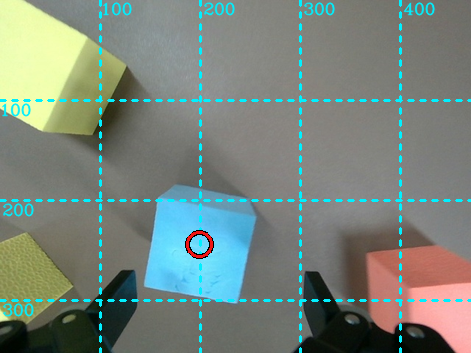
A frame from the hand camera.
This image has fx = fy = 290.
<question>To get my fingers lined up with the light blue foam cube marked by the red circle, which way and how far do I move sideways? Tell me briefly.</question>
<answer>It comes to 13 mm left.</answer>
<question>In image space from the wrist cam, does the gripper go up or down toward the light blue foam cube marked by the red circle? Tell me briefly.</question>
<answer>Nudge it up.</answer>
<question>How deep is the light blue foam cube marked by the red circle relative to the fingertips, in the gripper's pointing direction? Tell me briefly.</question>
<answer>Looks like 13 mm.</answer>
